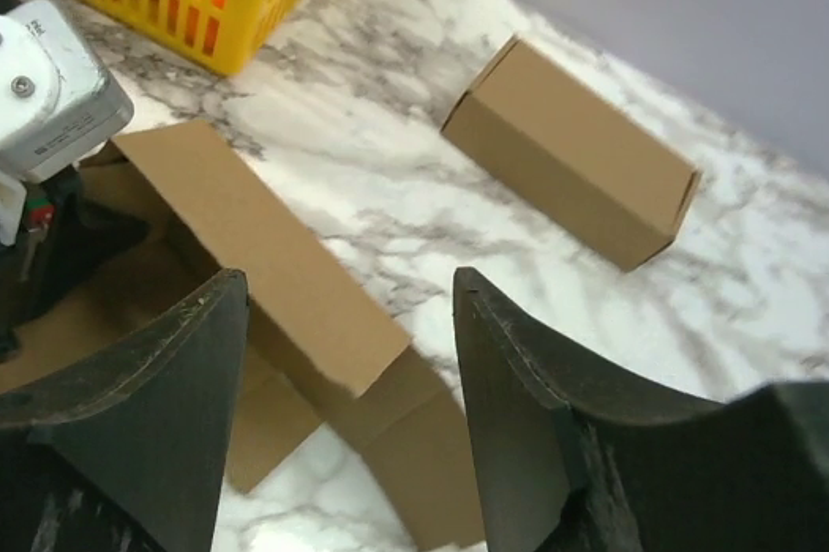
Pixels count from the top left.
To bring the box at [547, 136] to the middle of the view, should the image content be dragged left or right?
Left.
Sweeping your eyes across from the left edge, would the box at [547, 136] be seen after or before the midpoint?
After.
